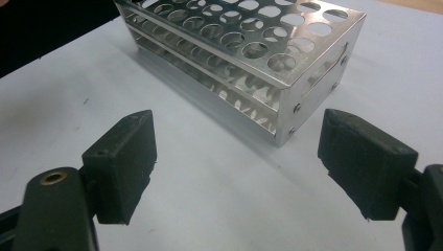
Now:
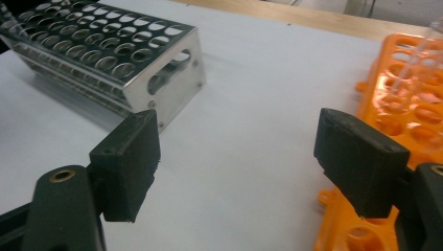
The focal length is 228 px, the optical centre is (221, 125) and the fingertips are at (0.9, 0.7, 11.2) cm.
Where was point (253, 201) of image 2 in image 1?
out of view
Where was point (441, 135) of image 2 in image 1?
out of view
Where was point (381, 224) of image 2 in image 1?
out of view
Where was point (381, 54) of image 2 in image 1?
out of view
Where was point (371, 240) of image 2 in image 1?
out of view
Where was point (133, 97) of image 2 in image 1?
[289, 99]
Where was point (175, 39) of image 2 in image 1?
[340, 27]
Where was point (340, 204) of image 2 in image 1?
out of view
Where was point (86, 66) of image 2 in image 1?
[228, 51]
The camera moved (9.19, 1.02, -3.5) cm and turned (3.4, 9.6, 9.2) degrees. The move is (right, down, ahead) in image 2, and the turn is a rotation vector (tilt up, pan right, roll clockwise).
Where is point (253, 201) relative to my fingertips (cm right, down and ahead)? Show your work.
In image 1: out of view, so can't triangulate
Estimated depth ≈ 18.8 cm
Right of the camera = (x - centre x) * depth / focal length = (253 - 221) * 18.8 / 228 = 2.6 cm
Down from the camera = (y - centre y) * depth / focal length = (201 - 125) * 18.8 / 228 = 6.3 cm
Offset = (right, down, depth) - fingertips = (2.6, 6.3, 18.8) - (0.9, 0.7, 11.2) = (1.7, 5.6, 7.6) cm
If I closed now, would that point be between the fingertips? no
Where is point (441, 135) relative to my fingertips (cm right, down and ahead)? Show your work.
In image 1: out of view, so can't triangulate
Estimated depth ≈ 15.5 cm
Right of the camera = (x - centre x) * depth / focal length = (441 - 221) * 15.5 / 228 = 15.0 cm
Down from the camera = (y - centre y) * depth / focal length = (135 - 125) * 15.5 / 228 = 0.7 cm
Offset = (right, down, depth) - fingertips = (15.0, 0.7, 15.5) - (0.9, 0.7, 11.2) = (14.1, 0.0, 4.3) cm
If I closed now, would that point be between the fingertips? no
